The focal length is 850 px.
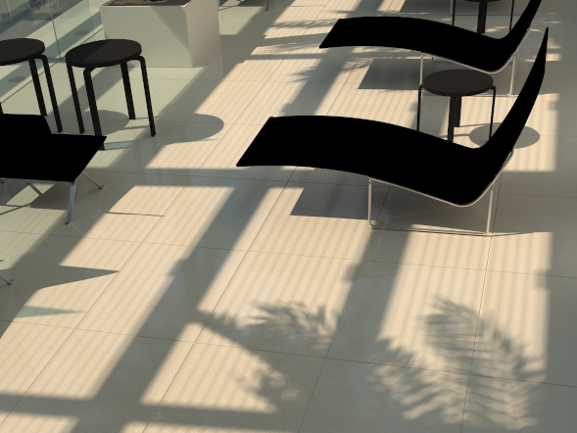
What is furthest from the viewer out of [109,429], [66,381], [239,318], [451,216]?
[451,216]

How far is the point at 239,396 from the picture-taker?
468 centimetres

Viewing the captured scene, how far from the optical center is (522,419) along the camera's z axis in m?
4.41

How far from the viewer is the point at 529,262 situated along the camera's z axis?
228 inches

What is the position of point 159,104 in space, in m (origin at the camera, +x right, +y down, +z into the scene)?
(-1.30, -1.11, 8.85)

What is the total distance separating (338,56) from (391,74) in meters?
0.86

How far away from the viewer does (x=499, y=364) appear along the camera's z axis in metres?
4.83

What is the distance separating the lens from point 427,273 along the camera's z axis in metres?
5.73

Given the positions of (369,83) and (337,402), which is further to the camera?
(369,83)

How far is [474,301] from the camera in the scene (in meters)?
5.42

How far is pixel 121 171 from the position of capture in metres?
7.46

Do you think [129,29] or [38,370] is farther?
[129,29]

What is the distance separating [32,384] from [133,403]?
0.67 m

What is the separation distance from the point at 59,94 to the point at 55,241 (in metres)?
3.31

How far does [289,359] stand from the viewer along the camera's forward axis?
16.3 ft

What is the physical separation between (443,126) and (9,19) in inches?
185

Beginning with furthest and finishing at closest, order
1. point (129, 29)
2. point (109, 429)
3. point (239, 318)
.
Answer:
point (129, 29) > point (239, 318) > point (109, 429)

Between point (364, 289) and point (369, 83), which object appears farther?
point (369, 83)

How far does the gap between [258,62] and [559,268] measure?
5021 mm

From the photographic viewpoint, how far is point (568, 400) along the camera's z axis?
454 centimetres

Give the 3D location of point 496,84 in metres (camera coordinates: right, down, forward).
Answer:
(1.98, -1.23, 8.73)

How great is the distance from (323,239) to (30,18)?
17.1ft

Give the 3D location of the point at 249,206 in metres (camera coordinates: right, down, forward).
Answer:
(-0.31, -0.07, 6.75)
